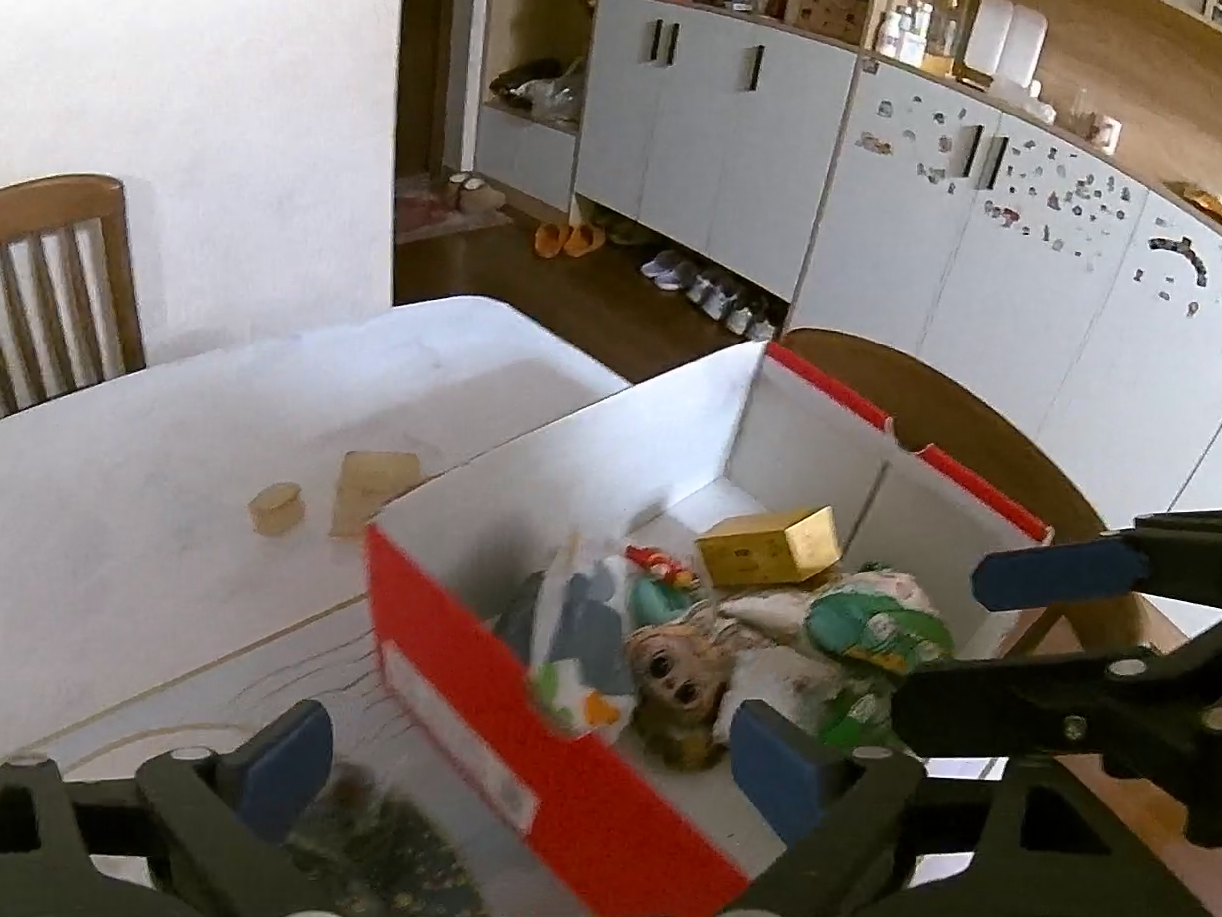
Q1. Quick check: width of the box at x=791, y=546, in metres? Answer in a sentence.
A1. The box at x=791, y=546 is roughly 0.04 m across.

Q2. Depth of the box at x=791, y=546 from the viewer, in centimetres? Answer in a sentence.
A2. From the viewpoint of this photo, the box at x=791, y=546 is 37 cm away.

